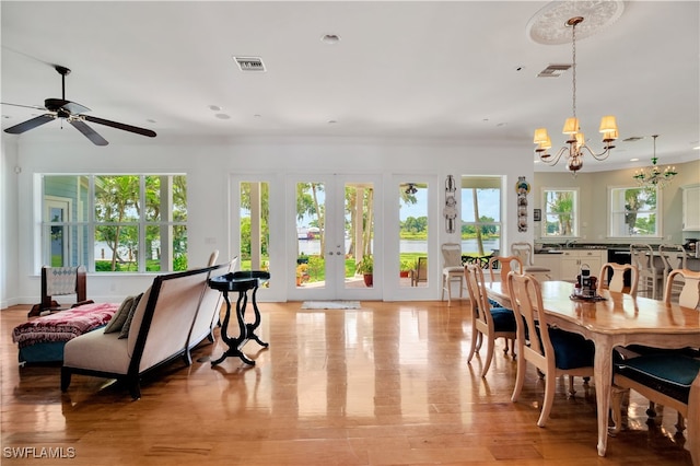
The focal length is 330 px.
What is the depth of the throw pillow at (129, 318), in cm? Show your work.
Edges: (139, 294), (122, 338)
Real size ≈ 39.2 cm
Size in pixels = sqrt((139 - 122)^2 + (338 - 294)^2) = 47 px
Distance = focal length * real size / size in pixels = 330 * 39.2 / 47 = 275.2 cm
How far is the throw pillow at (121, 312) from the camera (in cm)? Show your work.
Edges: (135, 295), (109, 334)
Real size ≈ 39.1 cm
Size in pixels = sqrt((135 - 109)^2 + (334 - 295)^2) = 47 px
Distance = focal length * real size / size in pixels = 330 * 39.1 / 47 = 274.5 cm
